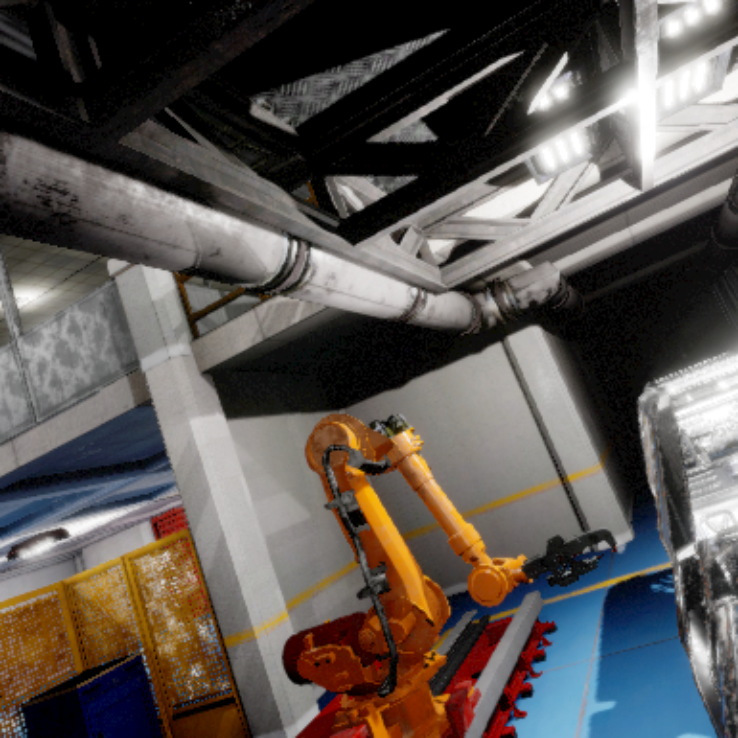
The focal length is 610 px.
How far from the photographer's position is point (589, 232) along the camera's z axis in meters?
7.88

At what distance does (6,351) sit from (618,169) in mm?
7843

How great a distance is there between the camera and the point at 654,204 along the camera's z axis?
7.67 meters

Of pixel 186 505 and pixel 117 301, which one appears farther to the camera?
pixel 117 301

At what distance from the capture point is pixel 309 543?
26.7ft

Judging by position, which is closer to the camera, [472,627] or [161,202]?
[161,202]

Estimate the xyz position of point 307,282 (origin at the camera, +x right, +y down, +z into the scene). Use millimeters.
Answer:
(-373, -551, 3856)

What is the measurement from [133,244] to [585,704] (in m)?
4.20

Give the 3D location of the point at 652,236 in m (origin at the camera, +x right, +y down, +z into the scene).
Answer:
(4.18, -1.96, 8.65)

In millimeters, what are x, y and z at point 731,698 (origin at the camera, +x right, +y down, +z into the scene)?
(882, 795, 1476)

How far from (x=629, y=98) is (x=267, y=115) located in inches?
82.4

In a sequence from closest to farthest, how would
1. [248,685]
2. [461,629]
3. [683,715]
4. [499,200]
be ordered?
1. [683,715]
2. [499,200]
3. [461,629]
4. [248,685]

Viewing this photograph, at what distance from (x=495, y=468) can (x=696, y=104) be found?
5.77 m

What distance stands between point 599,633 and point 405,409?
4887 millimetres

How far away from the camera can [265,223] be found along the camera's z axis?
3.23m

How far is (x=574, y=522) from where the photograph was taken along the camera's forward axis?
873 cm

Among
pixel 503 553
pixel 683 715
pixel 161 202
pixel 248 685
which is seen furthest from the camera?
pixel 503 553

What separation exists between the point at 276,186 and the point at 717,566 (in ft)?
8.72

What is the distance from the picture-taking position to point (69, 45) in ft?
7.52

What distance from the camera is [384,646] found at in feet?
12.6

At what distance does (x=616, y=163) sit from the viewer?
5.32m

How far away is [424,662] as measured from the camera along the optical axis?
400 cm
